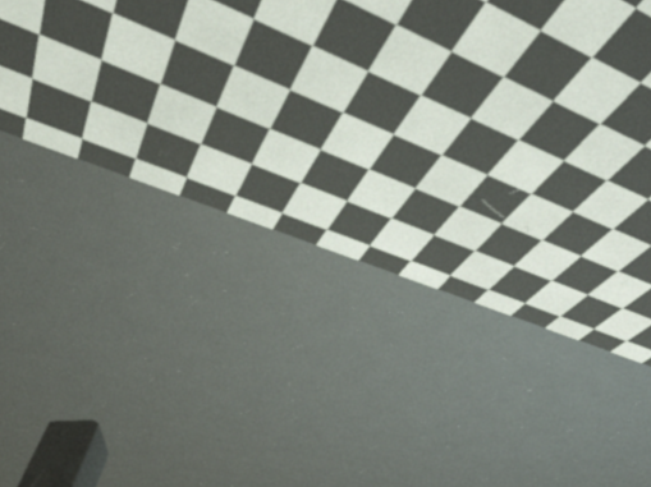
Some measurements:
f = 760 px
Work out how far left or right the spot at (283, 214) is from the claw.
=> Around 0.026 meters to the left.
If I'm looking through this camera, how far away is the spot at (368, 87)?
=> 0.164 meters, roughly.
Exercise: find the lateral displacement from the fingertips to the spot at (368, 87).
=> Approximately 0.003 meters to the left.
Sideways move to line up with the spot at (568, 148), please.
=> It comes to 0.043 meters to the right.
